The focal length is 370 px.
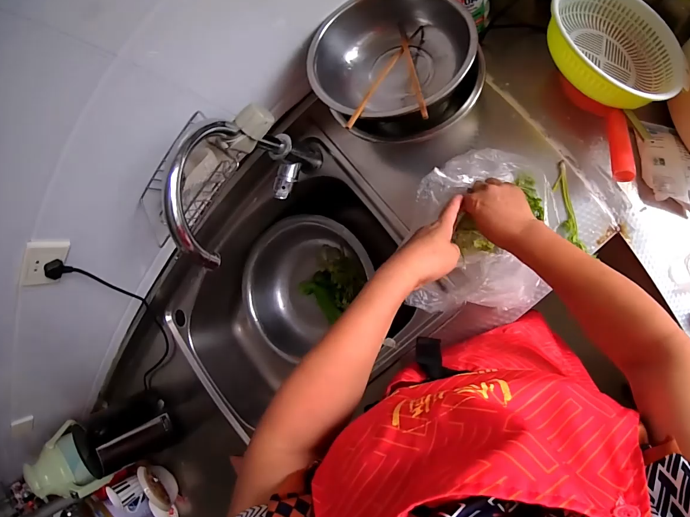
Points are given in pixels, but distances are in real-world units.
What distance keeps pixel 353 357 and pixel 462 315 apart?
25.6cm

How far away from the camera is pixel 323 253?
0.825 meters

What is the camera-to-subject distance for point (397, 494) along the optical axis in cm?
19.0

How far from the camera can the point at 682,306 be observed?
15.87 inches

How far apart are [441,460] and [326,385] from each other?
0.488 ft

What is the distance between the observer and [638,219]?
0.435 meters

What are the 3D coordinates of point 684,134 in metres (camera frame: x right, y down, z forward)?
(0.506, -0.217, 0.356)

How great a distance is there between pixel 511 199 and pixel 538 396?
28.0 centimetres

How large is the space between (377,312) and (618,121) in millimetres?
423

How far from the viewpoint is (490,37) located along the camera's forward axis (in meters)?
0.540

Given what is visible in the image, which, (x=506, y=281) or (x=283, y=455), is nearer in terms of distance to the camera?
(x=283, y=455)

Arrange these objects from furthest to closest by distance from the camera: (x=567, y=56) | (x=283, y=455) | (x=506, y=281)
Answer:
(x=506, y=281), (x=567, y=56), (x=283, y=455)

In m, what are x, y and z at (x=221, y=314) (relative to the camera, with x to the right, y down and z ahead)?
(-0.322, 0.135, 0.894)

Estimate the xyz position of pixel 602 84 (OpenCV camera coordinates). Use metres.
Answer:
(0.293, -0.224, 0.321)

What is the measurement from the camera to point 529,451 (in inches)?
5.85

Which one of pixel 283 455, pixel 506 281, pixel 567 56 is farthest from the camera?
pixel 506 281

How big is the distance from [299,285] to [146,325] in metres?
0.417

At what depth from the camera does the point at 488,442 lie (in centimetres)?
18.0

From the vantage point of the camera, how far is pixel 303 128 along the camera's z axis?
0.643 meters

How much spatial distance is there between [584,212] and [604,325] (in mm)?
251

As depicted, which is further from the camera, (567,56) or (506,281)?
(506,281)

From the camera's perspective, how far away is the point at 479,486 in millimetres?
131
